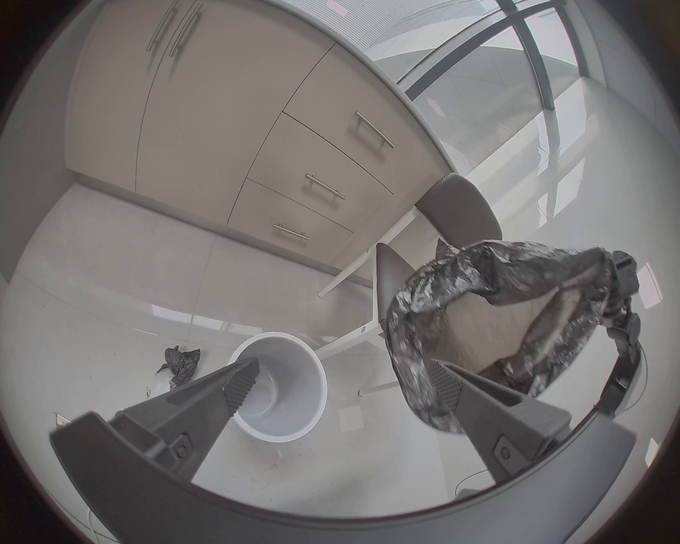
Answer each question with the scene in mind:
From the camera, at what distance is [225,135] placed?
1.211ft

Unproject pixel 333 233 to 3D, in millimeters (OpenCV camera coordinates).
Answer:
(-26, -161, 735)

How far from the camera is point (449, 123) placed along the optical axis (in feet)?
2.33

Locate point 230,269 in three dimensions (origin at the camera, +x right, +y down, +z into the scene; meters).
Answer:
(-0.428, -0.012, 0.655)

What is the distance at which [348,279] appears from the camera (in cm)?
112.9

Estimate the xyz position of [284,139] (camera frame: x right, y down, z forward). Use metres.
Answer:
(-0.150, -0.363, 0.419)

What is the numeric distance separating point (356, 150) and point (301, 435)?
2.370 ft

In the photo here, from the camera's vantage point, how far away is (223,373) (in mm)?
68

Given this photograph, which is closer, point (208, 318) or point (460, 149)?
point (208, 318)

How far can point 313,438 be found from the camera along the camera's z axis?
48.8cm

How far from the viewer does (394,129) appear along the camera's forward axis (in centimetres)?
42.9

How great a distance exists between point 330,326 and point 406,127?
0.82 m

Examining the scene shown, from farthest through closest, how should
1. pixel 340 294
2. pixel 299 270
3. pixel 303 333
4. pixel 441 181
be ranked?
1. pixel 340 294
2. pixel 299 270
3. pixel 303 333
4. pixel 441 181

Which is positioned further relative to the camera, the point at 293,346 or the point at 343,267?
the point at 343,267

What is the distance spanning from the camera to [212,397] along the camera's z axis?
2.11 inches

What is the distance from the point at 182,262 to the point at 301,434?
0.65m

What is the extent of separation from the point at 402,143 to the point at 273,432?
80.4 cm

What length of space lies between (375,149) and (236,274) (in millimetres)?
660

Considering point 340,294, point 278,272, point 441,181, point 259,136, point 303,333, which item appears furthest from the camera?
point 340,294

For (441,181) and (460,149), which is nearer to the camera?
(441,181)

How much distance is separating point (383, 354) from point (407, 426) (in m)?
0.42

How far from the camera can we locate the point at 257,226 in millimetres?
643

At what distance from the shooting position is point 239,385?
0.07 m
